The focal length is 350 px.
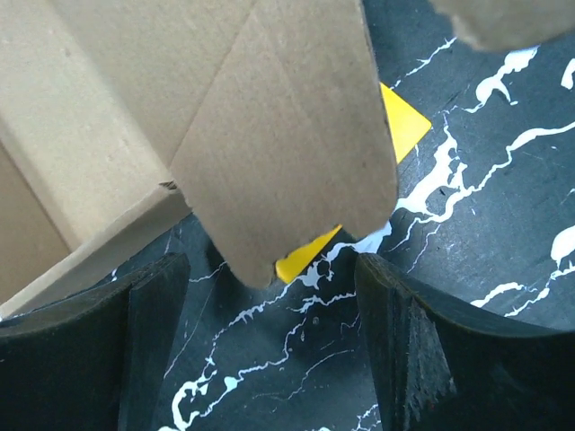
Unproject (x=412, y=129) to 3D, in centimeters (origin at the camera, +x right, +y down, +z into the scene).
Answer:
(4.8, -3.4, 13.6)

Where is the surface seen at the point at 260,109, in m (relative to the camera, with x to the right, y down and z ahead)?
(-0.006, -0.025, 0.082)

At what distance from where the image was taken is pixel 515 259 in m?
0.147

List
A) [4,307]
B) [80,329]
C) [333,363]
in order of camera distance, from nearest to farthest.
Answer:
[80,329] → [4,307] → [333,363]

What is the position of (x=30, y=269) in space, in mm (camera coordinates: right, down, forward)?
(-118, 23, 160)

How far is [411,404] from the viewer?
91 millimetres

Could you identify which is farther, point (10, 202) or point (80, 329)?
point (10, 202)

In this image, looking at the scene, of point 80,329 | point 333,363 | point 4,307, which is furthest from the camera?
point 333,363

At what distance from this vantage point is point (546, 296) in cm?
14.6

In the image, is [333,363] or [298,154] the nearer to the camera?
[298,154]

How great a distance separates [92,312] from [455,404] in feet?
0.264

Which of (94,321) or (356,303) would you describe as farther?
(356,303)

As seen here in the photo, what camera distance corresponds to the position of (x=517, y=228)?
0.145 metres

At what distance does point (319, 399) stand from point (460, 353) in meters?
0.119

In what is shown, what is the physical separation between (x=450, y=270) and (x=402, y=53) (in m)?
0.094

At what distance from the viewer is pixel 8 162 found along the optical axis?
7.12 inches

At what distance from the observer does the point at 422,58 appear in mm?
146

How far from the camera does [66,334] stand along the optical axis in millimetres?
69

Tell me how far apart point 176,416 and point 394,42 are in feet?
0.687

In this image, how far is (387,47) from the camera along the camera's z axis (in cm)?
14.8

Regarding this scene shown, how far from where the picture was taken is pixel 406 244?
15.4cm

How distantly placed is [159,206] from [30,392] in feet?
0.240

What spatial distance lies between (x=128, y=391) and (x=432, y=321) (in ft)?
0.265
